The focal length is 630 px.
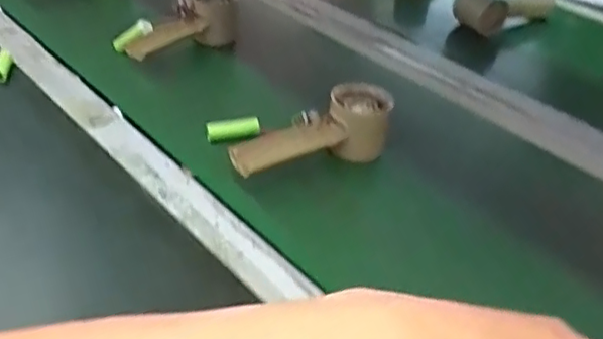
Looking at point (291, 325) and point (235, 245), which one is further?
point (235, 245)

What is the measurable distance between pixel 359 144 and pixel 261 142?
9.0 centimetres

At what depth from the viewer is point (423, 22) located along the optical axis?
1.02 meters

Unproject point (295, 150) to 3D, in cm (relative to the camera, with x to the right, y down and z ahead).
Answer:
(-0.5, -1.6, 54.7)

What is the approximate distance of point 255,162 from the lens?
1.764 ft

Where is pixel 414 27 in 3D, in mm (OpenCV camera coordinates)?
(186, -233, 1034)

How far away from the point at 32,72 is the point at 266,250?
37.0 centimetres

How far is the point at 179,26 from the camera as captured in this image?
73.7cm

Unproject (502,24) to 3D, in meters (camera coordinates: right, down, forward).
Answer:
(0.278, -0.200, 0.869)

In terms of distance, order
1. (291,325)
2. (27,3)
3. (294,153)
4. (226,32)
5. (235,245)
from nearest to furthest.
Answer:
(291,325)
(235,245)
(294,153)
(226,32)
(27,3)

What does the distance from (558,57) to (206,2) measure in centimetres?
54.6

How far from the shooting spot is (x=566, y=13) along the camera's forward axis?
0.90m

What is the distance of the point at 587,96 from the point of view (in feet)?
3.30

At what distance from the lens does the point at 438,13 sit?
3.386ft

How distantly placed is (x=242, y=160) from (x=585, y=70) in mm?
666

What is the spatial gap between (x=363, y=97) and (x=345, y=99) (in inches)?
0.71

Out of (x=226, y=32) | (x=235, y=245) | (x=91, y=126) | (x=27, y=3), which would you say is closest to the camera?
(x=235, y=245)

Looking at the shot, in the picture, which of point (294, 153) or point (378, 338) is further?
point (294, 153)

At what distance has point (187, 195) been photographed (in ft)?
1.71

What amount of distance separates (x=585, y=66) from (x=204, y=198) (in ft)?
2.32

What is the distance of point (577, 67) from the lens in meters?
0.97

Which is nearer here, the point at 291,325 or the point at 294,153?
the point at 291,325

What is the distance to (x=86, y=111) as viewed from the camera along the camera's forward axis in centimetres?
63.6
